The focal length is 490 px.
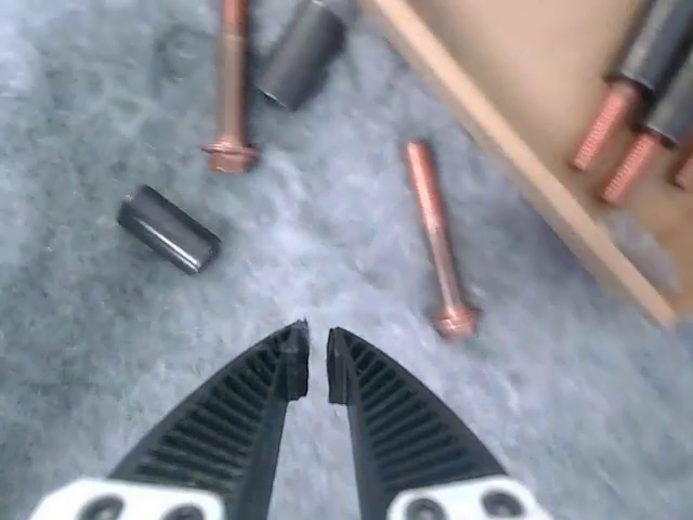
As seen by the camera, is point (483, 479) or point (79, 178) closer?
point (483, 479)

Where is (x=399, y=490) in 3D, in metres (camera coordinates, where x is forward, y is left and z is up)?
(0.081, -0.009, -0.038)

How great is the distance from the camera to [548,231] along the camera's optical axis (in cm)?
19.7

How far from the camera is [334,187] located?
20.1cm

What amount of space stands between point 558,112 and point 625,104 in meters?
0.024

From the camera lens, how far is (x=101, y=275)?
20.6 cm

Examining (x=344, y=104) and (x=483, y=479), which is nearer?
(x=483, y=479)

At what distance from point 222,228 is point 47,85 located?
0.088 m

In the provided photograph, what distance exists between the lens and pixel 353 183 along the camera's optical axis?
201 millimetres

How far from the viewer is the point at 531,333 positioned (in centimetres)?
20.0

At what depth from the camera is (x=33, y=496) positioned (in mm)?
226

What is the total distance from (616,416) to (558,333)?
0.149ft

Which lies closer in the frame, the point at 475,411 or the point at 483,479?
the point at 483,479

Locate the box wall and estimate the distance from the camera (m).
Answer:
[520,163], 0.156 m

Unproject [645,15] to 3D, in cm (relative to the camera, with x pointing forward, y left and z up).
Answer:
(18.6, -11.6, 9.2)

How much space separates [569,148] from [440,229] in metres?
0.065

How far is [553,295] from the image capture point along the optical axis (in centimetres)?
19.8

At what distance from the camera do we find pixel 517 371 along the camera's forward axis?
203 millimetres
